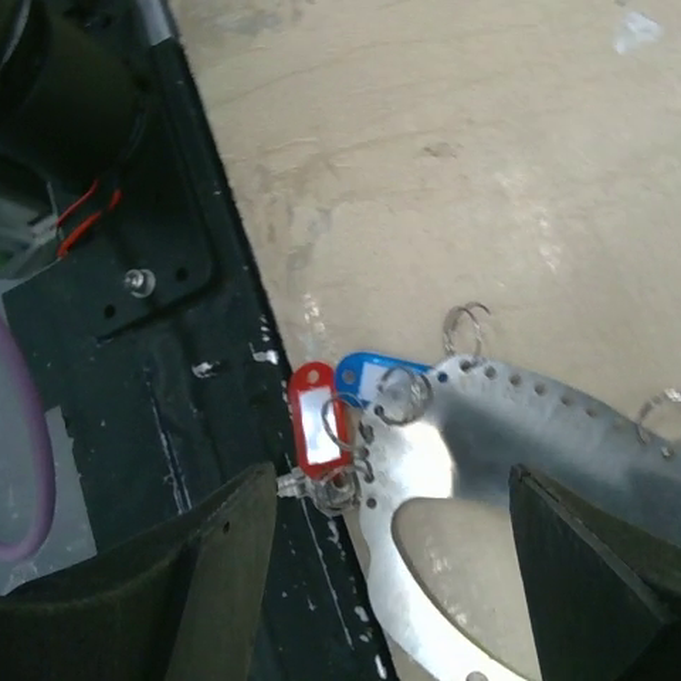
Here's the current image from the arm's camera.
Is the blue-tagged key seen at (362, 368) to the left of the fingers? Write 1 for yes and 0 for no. 1
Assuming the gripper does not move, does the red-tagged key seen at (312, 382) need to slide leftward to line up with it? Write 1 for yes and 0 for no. 0
